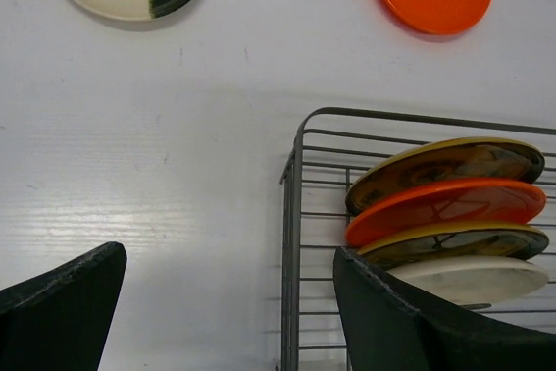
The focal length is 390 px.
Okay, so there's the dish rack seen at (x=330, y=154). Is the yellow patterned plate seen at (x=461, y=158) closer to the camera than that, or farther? closer
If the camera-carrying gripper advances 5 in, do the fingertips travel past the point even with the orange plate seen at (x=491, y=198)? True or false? true
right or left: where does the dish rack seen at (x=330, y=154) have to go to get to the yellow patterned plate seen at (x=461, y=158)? right
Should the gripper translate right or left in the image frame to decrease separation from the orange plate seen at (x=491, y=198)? right
